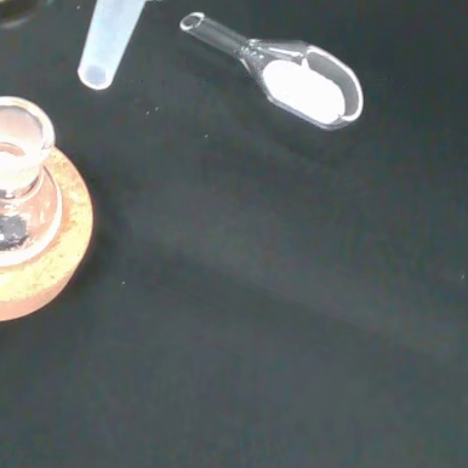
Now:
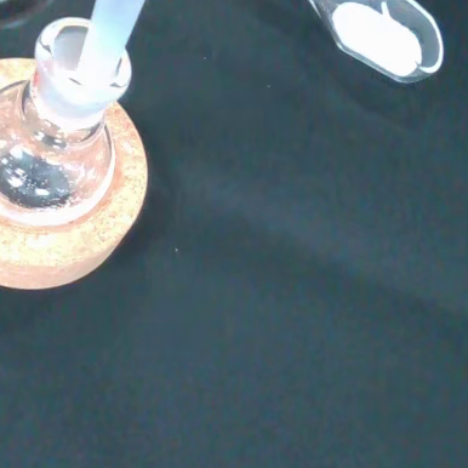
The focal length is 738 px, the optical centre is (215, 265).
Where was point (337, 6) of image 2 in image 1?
[266, 64]
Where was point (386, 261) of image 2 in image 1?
[313, 288]
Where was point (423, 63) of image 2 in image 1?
[345, 112]
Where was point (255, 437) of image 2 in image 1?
[194, 447]
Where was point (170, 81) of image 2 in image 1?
[116, 135]
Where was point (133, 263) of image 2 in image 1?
[84, 296]
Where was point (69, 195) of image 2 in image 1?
[24, 238]
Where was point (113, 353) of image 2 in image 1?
[65, 376]
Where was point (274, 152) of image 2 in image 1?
[211, 194]
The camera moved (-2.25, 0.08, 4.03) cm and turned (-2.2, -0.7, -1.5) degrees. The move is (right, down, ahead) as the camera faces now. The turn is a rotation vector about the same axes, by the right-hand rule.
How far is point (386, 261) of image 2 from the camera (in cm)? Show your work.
Match in image 1: (313, 288)
Lens distortion: small
Without the rotation = (313, 288) rotated by (2.2, 0.7, 1.5) degrees = (322, 262)
Disparity in x = 322 − 386 = -64 px
Pixels from centre = 322 − 215 = 107 px
Depth = (focal length × move right − pixels from centre × move ahead) ÷ disparity = (738 × (-2.25) − 107 × 4.03) ÷ (-64) = (-1660.5 − 431.21) ÷ (-64) = -2091.71 ÷ (-64) = 32.7 cm
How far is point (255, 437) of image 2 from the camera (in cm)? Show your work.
Match in image 1: (194, 447)
Lens distortion: small
Without the rotation = (194, 447) rotated by (2.2, 0.7, 1.5) degrees = (199, 417)
Disparity in x = 199 − 255 = -56 px
Pixels from centre = 199 − 215 = -16 px
Depth = (focal length × move right − pixels from centre × move ahead) ÷ disparity = (738 × (-2.25) − (-16) × 4.03) ÷ (-56) = (-1660.5 − (-64.48)) ÷ (-56) = -1596.02 ÷ (-56) = 28.5 cm
